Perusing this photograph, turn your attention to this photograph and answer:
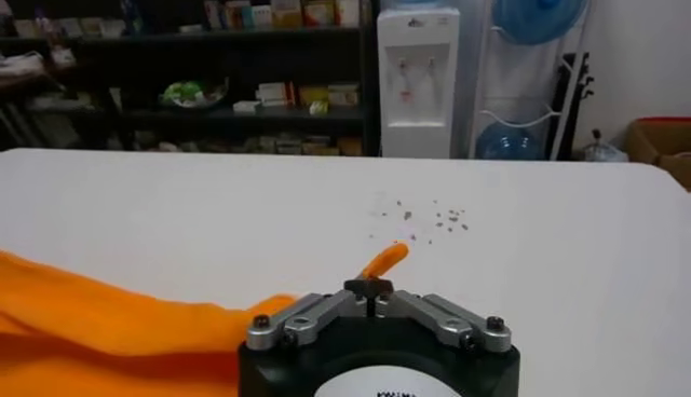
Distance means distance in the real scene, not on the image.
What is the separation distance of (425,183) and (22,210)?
2.024ft

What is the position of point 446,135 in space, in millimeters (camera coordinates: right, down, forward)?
(408, -282, 1504)

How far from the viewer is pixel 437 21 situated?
1253 millimetres

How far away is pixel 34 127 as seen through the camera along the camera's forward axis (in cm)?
222.3

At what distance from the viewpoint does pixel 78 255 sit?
17.53 inches

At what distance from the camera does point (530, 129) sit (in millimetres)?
1585

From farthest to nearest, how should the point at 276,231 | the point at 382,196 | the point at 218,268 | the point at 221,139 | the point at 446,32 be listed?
the point at 221,139, the point at 446,32, the point at 382,196, the point at 276,231, the point at 218,268

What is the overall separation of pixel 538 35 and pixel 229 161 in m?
1.142

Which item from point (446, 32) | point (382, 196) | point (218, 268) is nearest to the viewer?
point (218, 268)

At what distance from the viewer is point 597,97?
5.294 ft

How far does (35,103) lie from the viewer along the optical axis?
2.150 metres

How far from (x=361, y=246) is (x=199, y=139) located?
201.2cm

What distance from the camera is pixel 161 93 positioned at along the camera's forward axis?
6.477 feet

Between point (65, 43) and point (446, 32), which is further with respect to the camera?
point (65, 43)

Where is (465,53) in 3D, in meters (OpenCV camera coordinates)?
(0.527, -0.676, 1.613)

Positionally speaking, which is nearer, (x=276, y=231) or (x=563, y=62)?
(x=276, y=231)

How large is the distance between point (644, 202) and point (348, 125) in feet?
5.138

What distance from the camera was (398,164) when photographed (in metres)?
0.559

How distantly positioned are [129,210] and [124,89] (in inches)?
73.05

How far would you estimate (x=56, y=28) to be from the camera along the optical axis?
1626 millimetres

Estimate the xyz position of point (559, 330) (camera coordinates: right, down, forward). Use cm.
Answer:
(17.9, 10.9, 30.2)

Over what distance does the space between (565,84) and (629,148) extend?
0.452 meters

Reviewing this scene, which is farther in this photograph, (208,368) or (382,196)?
(382,196)
